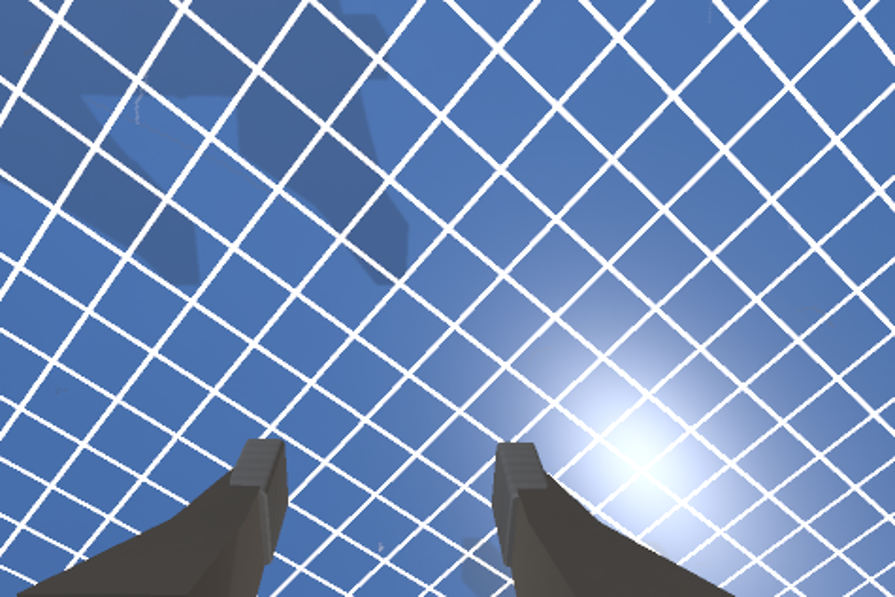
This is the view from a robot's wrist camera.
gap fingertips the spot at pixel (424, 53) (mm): 105
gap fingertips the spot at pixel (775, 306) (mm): 129
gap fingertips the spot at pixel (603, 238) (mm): 89
